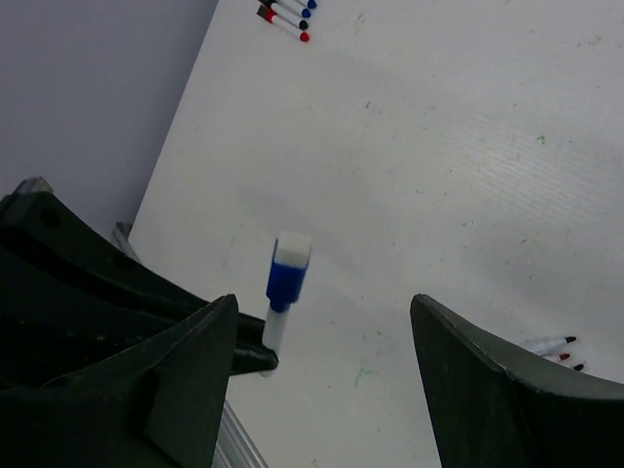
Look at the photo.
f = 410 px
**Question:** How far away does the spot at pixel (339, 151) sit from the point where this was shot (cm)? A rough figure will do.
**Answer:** 39 centimeters

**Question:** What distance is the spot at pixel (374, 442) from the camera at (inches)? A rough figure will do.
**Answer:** 13 inches

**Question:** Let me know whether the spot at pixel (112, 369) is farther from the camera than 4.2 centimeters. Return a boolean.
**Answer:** true

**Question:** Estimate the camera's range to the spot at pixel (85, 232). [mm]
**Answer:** 170 millimeters

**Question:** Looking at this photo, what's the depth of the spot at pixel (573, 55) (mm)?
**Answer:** 259 millimeters

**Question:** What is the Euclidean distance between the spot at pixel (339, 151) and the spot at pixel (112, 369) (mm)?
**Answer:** 334 millimeters

